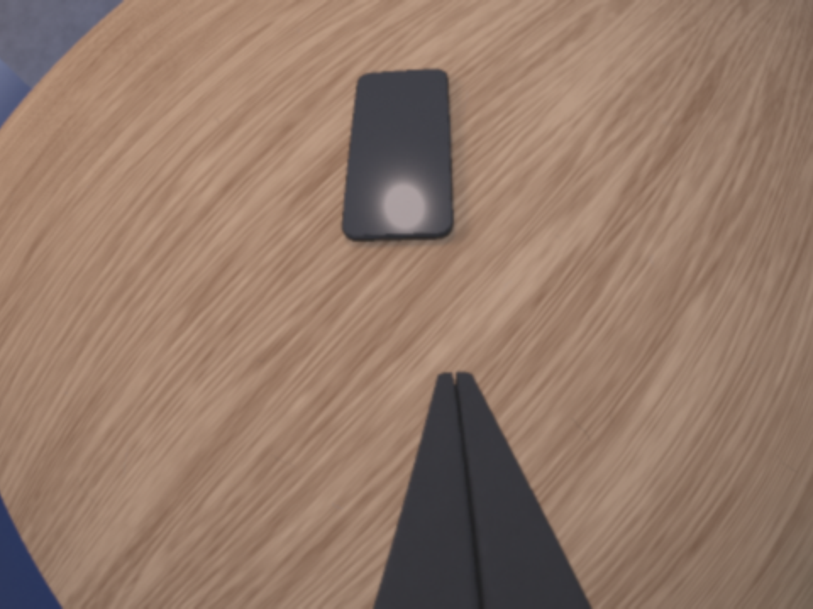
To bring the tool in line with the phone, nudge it left.
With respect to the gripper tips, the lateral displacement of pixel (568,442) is 8.1 cm right.
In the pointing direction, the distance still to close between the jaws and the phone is 21.2 cm.
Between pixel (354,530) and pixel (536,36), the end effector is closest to pixel (354,530).
